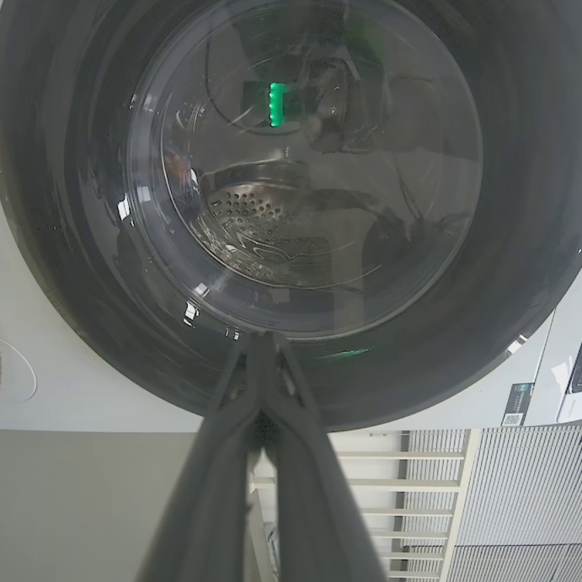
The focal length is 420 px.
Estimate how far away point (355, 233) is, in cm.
40.4
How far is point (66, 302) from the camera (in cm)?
38.9
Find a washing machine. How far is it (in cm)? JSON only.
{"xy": [391, 168], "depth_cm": 37.6}
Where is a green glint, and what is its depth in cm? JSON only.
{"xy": [278, 88], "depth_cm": 35.5}
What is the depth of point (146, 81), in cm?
34.4
